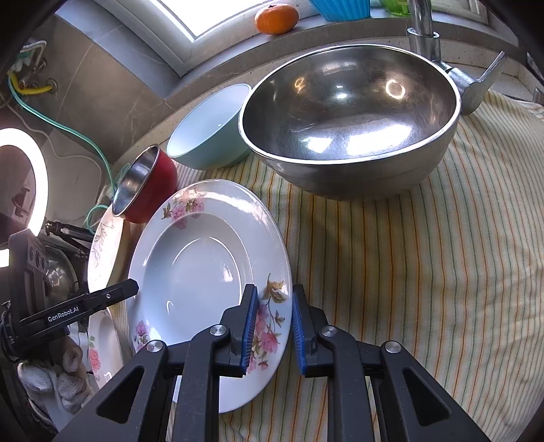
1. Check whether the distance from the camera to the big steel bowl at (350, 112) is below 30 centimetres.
Yes
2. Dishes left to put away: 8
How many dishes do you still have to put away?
8 dishes
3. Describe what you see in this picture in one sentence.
Bowls and floral-patterned plates sit on a striped cloth near a window, with black gripper fingers reaching in from the bottom.
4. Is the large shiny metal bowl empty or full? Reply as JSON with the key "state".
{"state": "empty"}
